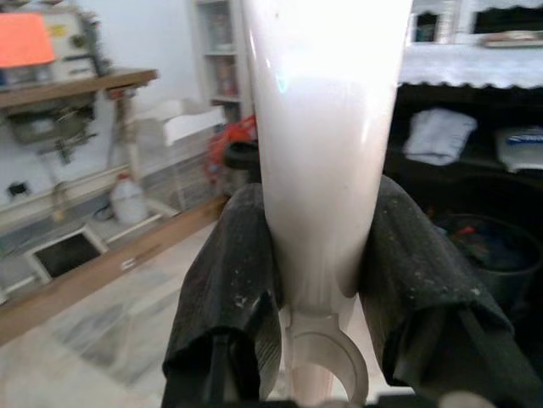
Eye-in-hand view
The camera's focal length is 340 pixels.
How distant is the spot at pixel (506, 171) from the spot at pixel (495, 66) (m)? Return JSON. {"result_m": 0.280}
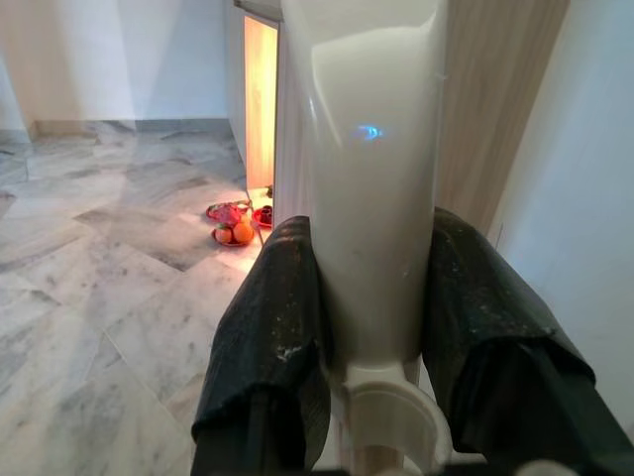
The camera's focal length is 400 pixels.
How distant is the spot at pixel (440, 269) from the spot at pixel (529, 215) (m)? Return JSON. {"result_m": 0.891}
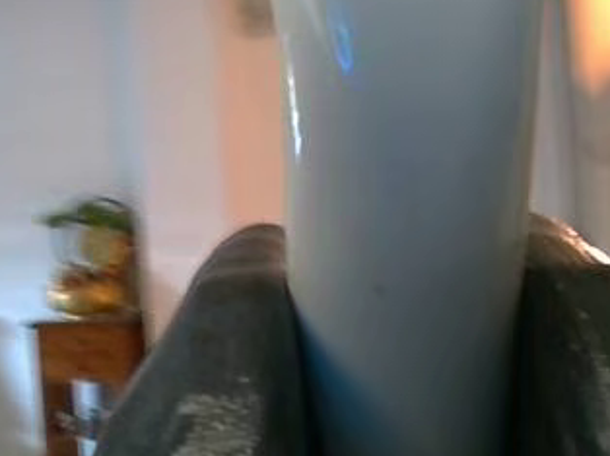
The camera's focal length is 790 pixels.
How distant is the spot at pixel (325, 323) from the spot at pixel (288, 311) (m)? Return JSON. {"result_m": 0.004}
